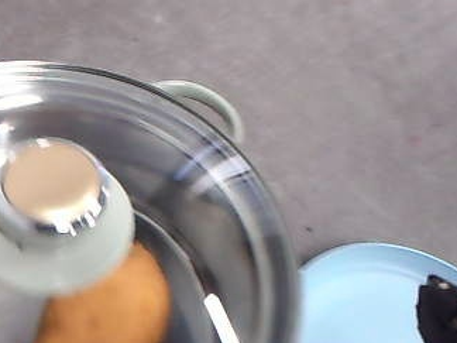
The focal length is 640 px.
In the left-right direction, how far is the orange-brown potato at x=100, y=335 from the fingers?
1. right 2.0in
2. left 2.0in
2

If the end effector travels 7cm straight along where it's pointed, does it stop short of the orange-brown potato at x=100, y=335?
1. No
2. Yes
2

